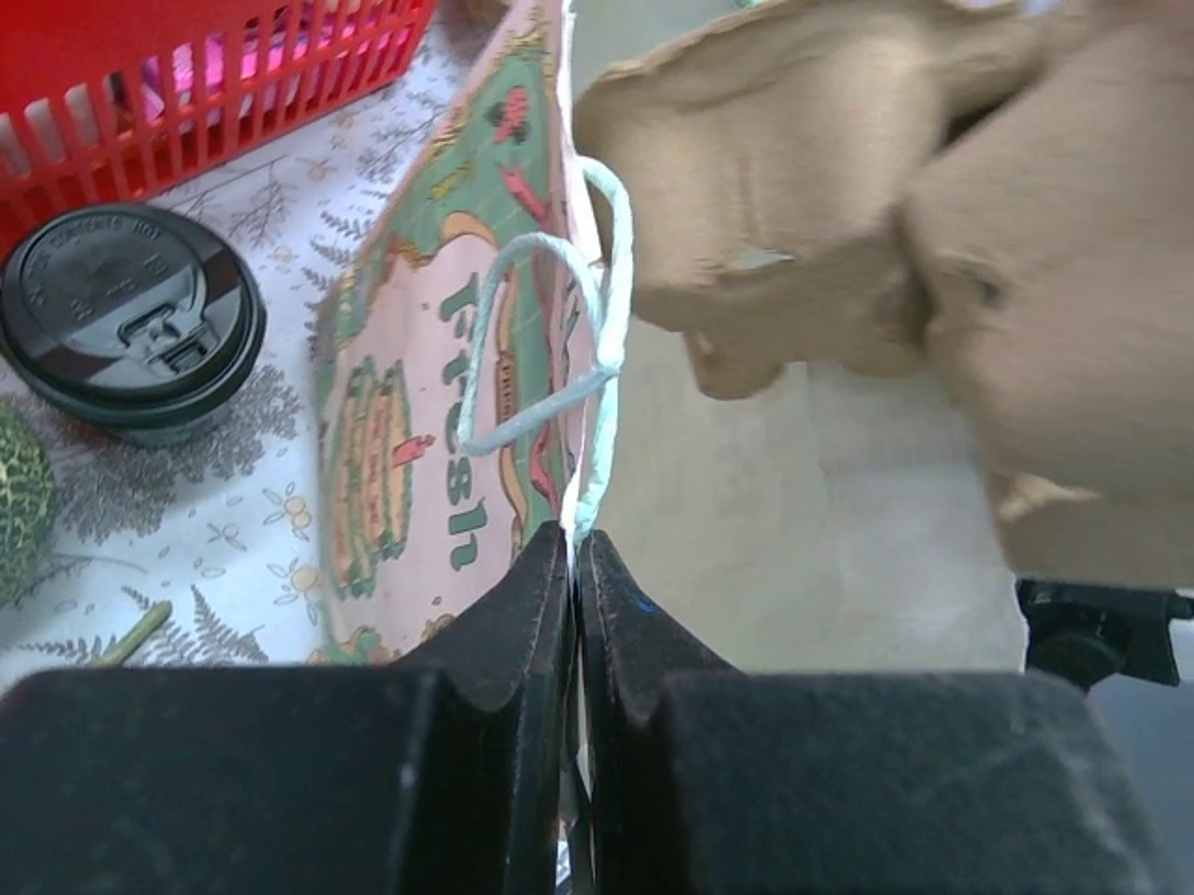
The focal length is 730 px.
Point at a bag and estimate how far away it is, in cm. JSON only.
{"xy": [458, 349], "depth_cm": 18.9}
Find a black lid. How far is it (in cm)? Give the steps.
Location: (131, 308)
Edges: (132, 206), (132, 427)
Size in pixels = 427 - 206 = 221 px
Actual size ≈ 8.6 cm
Depth = focal length · actual size / size in pixels = 730 · 8.6 / 221 = 28.4 cm
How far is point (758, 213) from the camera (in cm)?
15.2
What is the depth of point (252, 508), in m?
0.36
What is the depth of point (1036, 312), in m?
0.11
